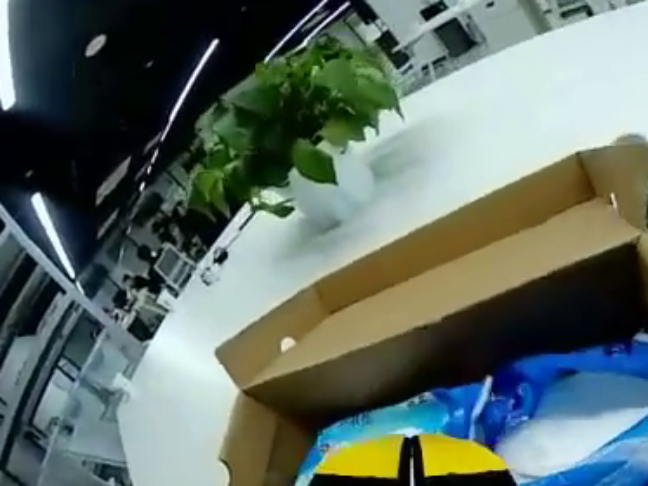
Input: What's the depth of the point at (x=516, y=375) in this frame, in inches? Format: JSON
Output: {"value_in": 5.7}
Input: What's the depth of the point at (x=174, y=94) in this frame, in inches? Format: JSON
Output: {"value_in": 199.8}
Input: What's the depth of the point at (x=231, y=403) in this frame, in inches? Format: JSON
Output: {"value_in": 19.0}
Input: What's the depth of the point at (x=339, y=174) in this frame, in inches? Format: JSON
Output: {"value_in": 23.1}
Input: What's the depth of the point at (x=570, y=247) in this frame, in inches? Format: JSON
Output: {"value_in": 5.8}
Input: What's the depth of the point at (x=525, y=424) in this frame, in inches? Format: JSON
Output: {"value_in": 5.0}
